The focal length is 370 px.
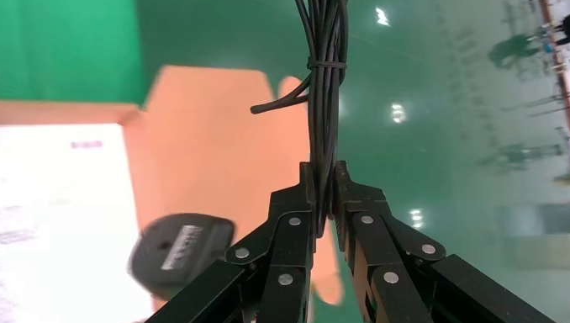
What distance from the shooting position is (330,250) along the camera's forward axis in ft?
1.624

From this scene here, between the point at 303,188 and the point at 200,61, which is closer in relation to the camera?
the point at 303,188

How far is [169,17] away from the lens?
1.630ft

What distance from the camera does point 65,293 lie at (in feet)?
1.131

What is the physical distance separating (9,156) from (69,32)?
15.0 centimetres

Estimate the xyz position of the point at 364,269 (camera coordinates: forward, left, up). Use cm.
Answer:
(9.4, -2.1, -2.8)

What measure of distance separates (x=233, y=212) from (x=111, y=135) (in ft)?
0.514

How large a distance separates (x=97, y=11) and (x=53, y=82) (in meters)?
0.105

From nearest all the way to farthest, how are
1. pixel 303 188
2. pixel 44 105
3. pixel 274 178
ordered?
pixel 303 188 < pixel 44 105 < pixel 274 178

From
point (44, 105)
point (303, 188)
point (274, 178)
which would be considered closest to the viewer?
point (303, 188)

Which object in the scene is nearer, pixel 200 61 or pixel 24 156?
pixel 24 156

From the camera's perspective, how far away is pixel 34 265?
1.095 feet

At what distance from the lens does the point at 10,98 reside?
35.2 centimetres

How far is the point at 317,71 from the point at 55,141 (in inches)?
13.09

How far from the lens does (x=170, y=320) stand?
3.06 inches

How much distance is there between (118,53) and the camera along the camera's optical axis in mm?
437

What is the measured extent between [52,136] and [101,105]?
0.056 meters

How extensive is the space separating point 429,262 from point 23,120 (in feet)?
1.240

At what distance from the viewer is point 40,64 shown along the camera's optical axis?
0.377 meters

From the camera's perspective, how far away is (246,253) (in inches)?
3.97

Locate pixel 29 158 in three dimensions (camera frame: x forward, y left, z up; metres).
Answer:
(0.350, 0.238, 0.003)

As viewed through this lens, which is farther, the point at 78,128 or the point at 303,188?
the point at 78,128

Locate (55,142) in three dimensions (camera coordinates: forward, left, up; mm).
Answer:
(367, 224, 18)
